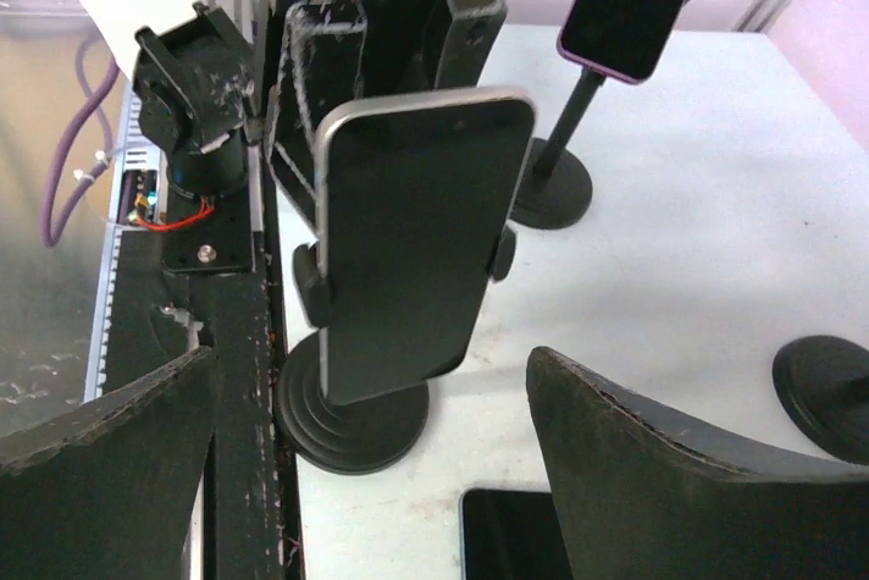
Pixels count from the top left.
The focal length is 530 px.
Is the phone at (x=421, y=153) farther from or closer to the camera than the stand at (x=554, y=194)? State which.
closer
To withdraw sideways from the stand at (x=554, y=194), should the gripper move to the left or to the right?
left
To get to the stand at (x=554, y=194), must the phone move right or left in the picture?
right
